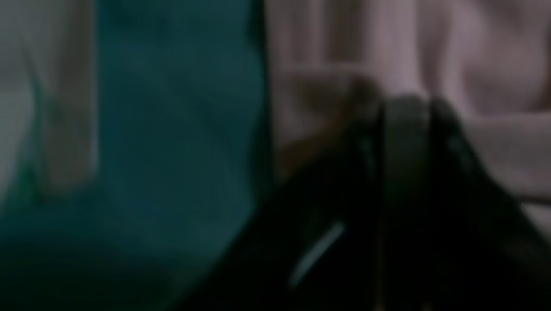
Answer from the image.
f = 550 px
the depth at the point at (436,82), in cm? 18.2 cm
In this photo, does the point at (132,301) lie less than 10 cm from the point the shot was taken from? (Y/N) N
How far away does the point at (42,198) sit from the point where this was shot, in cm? 19.5 cm
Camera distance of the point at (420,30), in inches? 7.4 in
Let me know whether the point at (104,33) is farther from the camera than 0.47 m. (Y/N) N
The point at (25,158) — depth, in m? 0.199 m
